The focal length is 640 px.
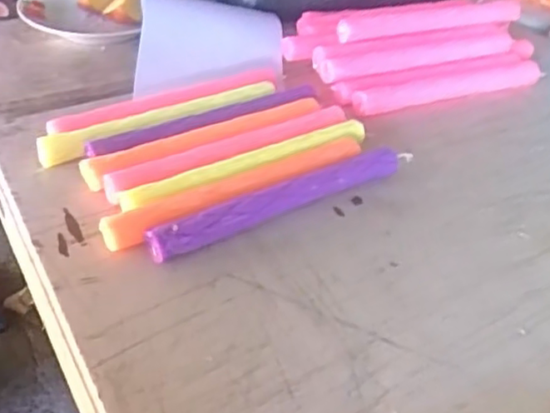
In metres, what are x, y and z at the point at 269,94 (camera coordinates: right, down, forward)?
(-0.005, -0.094, 0.541)

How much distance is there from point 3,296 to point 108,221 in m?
0.978

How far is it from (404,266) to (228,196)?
0.124 m

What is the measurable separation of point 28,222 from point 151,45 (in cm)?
23.3

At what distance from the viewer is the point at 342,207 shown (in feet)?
1.497

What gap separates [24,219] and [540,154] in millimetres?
396

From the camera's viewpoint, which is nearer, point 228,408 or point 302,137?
point 228,408

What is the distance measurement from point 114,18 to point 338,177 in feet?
1.011

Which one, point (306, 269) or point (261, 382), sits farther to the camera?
point (306, 269)

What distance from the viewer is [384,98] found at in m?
0.547

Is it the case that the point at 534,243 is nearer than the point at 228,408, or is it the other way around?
the point at 228,408

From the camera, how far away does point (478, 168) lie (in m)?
0.502

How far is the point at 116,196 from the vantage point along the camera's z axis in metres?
0.425

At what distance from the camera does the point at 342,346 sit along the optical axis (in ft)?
1.181

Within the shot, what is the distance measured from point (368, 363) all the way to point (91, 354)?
15.1 centimetres

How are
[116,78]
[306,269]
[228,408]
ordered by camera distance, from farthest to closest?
[116,78] → [306,269] → [228,408]

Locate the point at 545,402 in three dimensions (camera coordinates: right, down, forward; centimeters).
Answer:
(14.1, 10.2, 33.6)

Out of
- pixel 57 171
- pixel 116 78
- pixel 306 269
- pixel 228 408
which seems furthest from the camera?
pixel 116 78

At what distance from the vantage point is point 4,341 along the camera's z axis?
1.216 meters

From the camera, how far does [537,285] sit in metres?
0.408

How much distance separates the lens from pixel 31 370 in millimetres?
1180

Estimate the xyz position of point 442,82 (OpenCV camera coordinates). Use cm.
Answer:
(15.1, -11.2, 58.2)

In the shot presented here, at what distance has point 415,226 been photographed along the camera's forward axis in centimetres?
44.3
